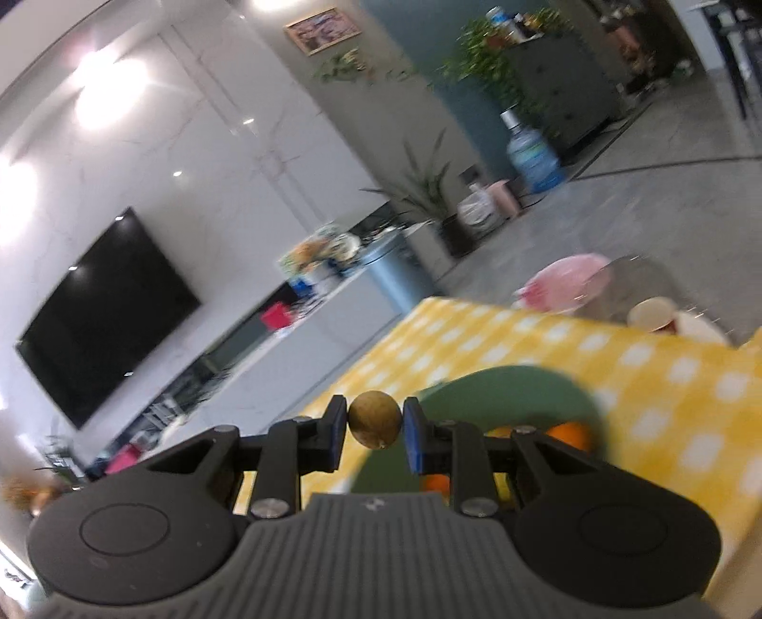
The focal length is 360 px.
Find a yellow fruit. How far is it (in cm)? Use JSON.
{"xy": [374, 415], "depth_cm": 13.6}
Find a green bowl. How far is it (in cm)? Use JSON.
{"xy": [490, 398], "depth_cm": 26.7}
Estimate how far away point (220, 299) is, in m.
1.77
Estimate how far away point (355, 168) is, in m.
1.90
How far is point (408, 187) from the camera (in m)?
1.99
